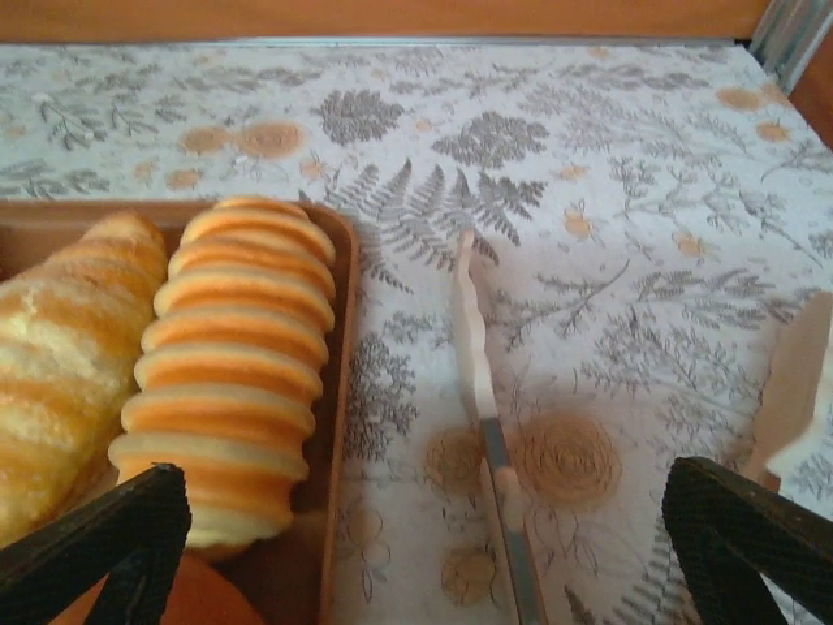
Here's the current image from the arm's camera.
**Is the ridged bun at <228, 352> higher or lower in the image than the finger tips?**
The ridged bun at <228, 352> is higher in the image.

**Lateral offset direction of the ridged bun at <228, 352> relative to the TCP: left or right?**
Going by the photo, left.

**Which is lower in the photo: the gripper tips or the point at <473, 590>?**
The point at <473, 590> is lower in the photo.

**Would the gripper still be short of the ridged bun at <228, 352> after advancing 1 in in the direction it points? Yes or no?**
Yes.

